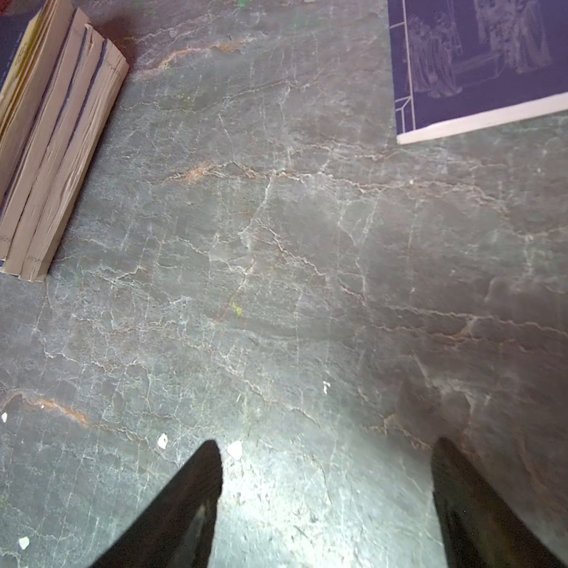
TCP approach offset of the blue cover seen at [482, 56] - 13.9cm
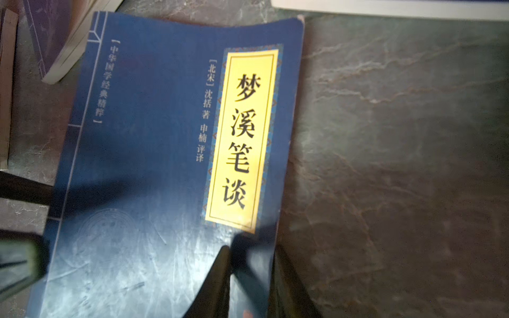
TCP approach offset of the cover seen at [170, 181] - 3.0cm
